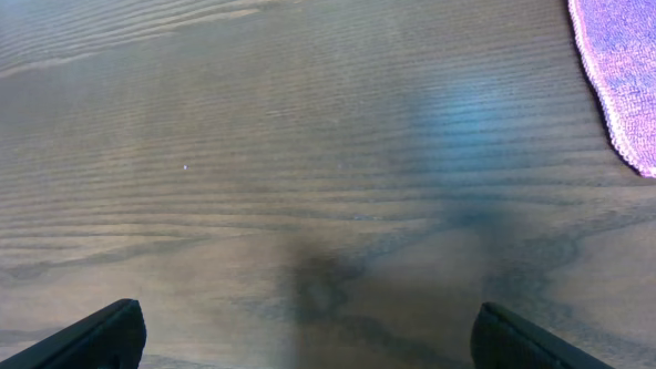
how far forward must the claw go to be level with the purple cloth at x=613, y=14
Approximately 13.8 centimeters
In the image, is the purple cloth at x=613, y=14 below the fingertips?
No
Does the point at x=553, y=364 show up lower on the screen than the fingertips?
Yes
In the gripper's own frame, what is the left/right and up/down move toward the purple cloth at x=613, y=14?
Right by 16.2 centimeters, then up by 7.3 centimeters
